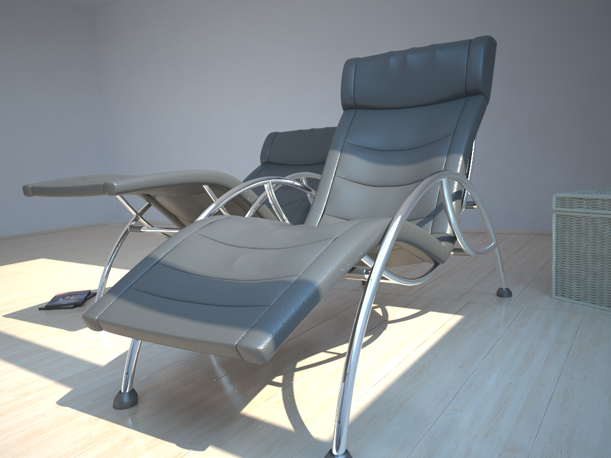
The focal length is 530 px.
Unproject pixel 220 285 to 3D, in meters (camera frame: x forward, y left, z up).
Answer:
(1.39, 0.22, -0.15)

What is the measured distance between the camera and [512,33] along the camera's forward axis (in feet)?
14.6

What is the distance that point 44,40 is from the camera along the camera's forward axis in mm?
6649

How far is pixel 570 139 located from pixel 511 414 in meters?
3.50

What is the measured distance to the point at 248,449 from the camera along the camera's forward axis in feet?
4.45

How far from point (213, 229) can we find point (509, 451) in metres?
1.05

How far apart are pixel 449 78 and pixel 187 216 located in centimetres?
148

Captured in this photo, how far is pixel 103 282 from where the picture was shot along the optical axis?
270 cm

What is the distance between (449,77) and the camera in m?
2.41

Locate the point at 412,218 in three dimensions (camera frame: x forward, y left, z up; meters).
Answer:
(2.18, -0.44, 0.04)

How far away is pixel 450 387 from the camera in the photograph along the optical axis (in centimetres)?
166

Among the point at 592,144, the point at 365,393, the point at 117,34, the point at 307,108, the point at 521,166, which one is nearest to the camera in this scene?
the point at 365,393

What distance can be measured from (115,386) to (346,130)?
1.55 metres

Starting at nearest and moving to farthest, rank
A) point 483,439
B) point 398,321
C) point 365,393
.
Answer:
point 483,439
point 365,393
point 398,321

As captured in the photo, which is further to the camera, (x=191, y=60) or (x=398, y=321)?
(x=191, y=60)

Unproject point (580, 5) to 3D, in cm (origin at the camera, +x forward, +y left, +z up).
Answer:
(416, -216, 176)

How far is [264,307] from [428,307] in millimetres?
1495

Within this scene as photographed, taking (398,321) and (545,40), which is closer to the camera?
(398,321)

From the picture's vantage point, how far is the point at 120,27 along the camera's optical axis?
23.0 feet

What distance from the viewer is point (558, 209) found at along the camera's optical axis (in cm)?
250

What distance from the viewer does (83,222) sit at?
23.5ft

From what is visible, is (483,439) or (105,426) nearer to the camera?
(483,439)

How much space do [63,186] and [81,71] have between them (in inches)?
226
